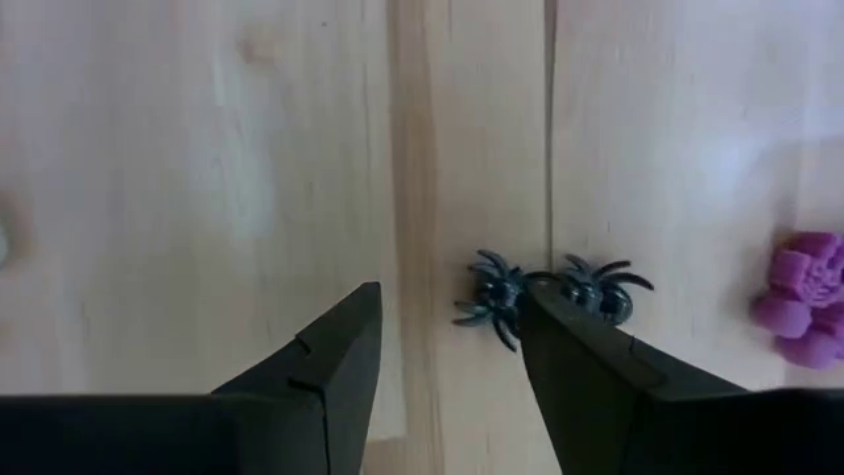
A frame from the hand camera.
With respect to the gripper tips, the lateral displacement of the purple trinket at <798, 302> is 0.105 m to the right.
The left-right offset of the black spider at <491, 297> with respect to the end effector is 0.010 m to the right.
